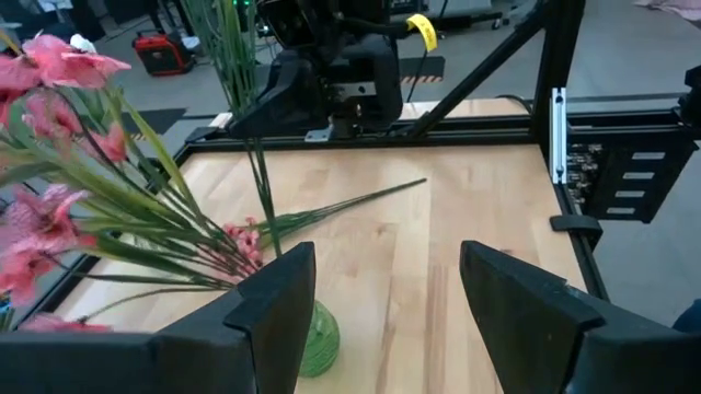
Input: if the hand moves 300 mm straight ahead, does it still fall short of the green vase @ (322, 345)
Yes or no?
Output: no
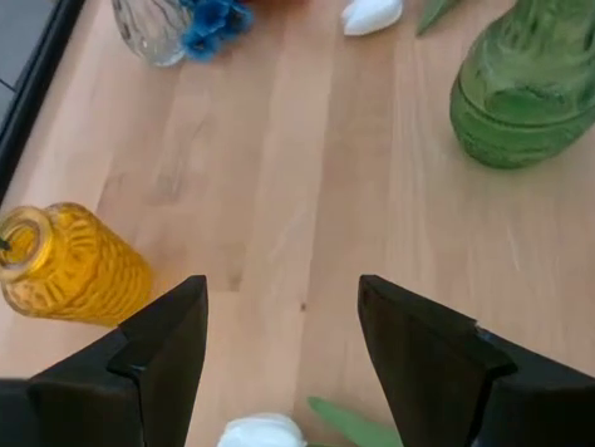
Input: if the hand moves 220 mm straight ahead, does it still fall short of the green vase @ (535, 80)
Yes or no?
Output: no
